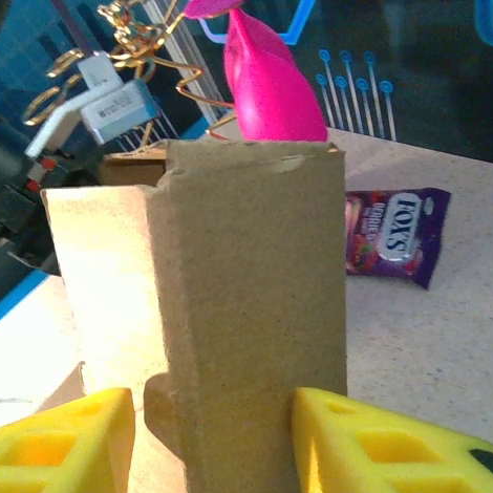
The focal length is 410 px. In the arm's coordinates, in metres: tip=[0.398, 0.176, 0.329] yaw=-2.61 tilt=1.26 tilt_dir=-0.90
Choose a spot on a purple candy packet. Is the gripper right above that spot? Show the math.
Purple candy packet: pixel (393, 245)
Spot straight below the gripper: (212, 408)
Offset right in the picture ≈ 0.087 m
Offset up in the picture ≈ 0.271 m
Picture right, in the arm's axes = (cos(yaw), sin(yaw)) = (cos(-2.61), sin(-2.61)) = (-0.862, -0.507)
Picture up, in the arm's axes = (-sin(yaw), cos(yaw)) = (0.507, -0.862)
Move = offset right × picture right + offset up × picture up = 0.087 × (-0.862, -0.507) + 0.271 × (0.507, -0.862) = (0.062, -0.278) m
Target = tip + move = (0.398, 0.176) + (0.062, -0.278) = (0.460, -0.102) m
Length of the move = √(0.062² + (-0.278)²) = 0.285 m
Lined up (within 0.02 m)? 0.285 ≥ 0.02, so no
